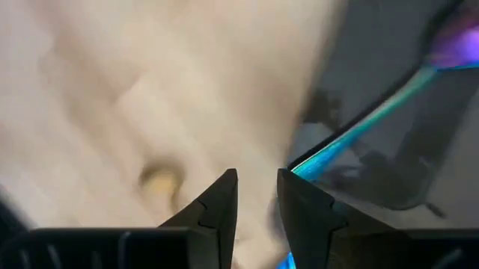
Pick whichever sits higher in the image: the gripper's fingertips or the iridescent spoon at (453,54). the iridescent spoon at (453,54)
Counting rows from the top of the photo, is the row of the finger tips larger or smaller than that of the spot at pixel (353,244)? smaller
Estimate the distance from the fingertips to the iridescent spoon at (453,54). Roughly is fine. approx. 7 in
